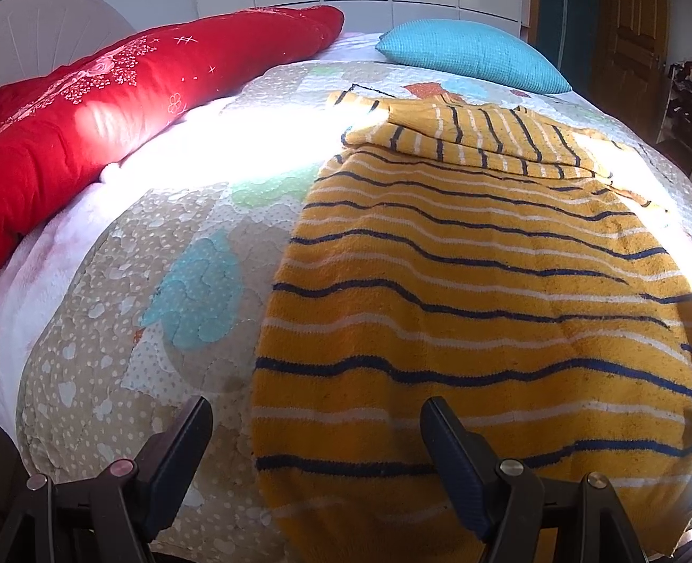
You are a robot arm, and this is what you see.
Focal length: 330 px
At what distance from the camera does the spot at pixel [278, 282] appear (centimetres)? Roughly 16.2 cm
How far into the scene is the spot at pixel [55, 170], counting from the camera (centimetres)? Roughly 24.2 cm
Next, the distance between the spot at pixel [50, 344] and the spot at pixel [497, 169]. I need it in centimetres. Roughly 38.0 cm
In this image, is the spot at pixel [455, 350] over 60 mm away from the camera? Yes
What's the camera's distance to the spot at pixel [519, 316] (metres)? Roughly 0.153 m
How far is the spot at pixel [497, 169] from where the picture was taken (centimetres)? Roughly 26.6 cm
